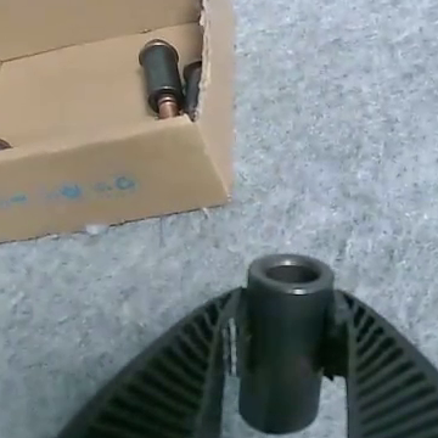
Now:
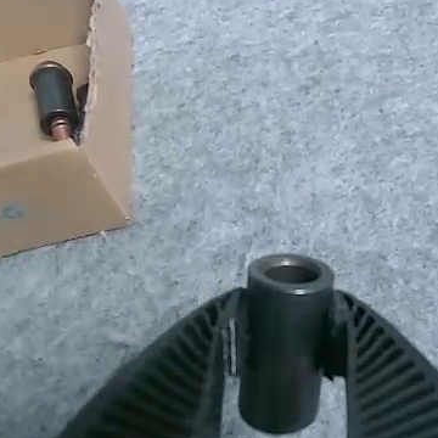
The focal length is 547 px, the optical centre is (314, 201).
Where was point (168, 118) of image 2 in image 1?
[269, 100]
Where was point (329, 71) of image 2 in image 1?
[434, 59]
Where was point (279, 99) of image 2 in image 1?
[381, 85]
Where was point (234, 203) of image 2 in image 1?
[334, 188]
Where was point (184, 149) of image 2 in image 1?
[285, 131]
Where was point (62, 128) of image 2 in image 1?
[169, 105]
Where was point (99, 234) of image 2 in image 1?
[201, 210]
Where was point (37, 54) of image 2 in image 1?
[144, 32]
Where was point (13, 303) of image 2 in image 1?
[120, 270]
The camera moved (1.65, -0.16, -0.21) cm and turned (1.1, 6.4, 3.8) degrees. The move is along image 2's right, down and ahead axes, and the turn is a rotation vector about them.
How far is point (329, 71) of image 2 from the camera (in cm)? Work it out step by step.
Same point in image 1: (434, 59)
Lens distortion: small
Corrected for the turn = (434, 59) rotated by (-1.1, -6.4, -3.8) degrees = (362, 67)
Disparity in x = 362 - 329 = 33 px
Pixels from centre = 362 - 314 = 48 px
Depth = (focal length · move right - pixels from centre · move ahead) / disparity = (547 · 1.65 - 48 · (-0.21)) / 33 = (902.55 - (-10.08)) / 33 = 912.63 / 33 = 27.7 cm
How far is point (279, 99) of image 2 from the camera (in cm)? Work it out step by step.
Same point in image 1: (381, 85)
Lens distortion: small
Corrected for the turn = (381, 85) rotated by (-1.1, -6.4, -3.8) degrees = (312, 95)
Disparity in x = 312 - 279 = 33 px
Pixels from centre = 312 - 314 = -2 px
Depth = (focal length · move right - pixels from centre · move ahead) / disparity = (547 · 1.65 - (-2) · (-0.21)) / 33 = (902.55 - 0.42) / 33 = 902.13 / 33 = 27.3 cm
